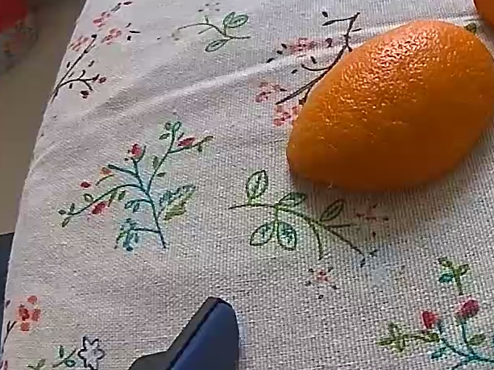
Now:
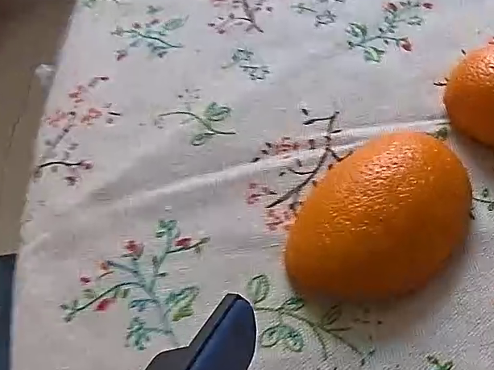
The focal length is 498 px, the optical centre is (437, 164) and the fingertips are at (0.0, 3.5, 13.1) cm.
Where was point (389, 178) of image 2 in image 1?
[402, 58]
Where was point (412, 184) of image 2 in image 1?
[426, 62]
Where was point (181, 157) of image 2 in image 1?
[194, 63]
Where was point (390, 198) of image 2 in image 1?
[400, 78]
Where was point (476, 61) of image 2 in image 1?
out of view
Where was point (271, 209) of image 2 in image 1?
[280, 106]
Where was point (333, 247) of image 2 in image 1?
[336, 134]
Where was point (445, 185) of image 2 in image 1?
[466, 67]
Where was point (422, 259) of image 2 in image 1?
[437, 149]
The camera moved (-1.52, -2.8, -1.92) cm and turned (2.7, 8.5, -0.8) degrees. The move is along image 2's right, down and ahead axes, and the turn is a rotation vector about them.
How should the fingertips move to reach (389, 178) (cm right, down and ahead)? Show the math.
Same point in image 1: (402, 58)
Lens distortion: small
With the camera's turn undone = (402, 58) rotated by (-2.7, -8.5, 0.8) degrees = (328, 79)
Disparity in y = 79 - 178 = -99 px
Pixels from centre = 79 - 164 = -85 px
Depth = (focal length * move down - pixels from centre * move ahead) / disparity = (498 * (-2.8) - (-85) * (-1.92)) / (-99) = (-1394.4 - 163.2) / (-99) = -1557.6 / (-99) = 15.7 cm
Right of the camera = (x - centre x) * depth / focal length = (389 - 437) * 15.7 / 498 = -1.5 cm
Down from the camera = (y - centre y) * depth / focal length = (178 - 164) * 15.7 / 498 = 0.4 cm
Offset = (right, down, depth) - fingertips = (-1.5, 0.4, 15.7) - (0.0, 3.5, 13.1) = (-1.5, -3.1, 2.6) cm
Would the fingertips close on that exact spot? no
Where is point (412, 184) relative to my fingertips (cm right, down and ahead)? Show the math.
Same point in image 1: (426, 62)
Lens distortion: small
With the camera's turn undone = (426, 62) rotated by (-2.7, -8.5, 0.8) degrees = (353, 84)
Disparity in y = 84 - 184 = -100 px
Pixels from centre = 84 - 164 = -80 px
Depth = (focal length * move down - pixels from centre * move ahead) / disparity = (498 * (-2.8) - (-80) * (-1.92)) / (-100) = (-1394.4 - 153.6) / (-100) = -1548 / (-100) = 15.5 cm
Right of the camera = (x - centre x) * depth / focal length = (412 - 437) * 15.5 / 498 = -0.8 cm
Down from the camera = (y - centre y) * depth / focal length = (184 - 164) * 15.5 / 498 = 0.6 cm
Offset = (right, down, depth) - fingertips = (-0.8, 0.6, 15.5) - (0.0, 3.5, 13.1) = (-0.8, -2.9, 2.4) cm
Would the fingertips close on that exact spot? no
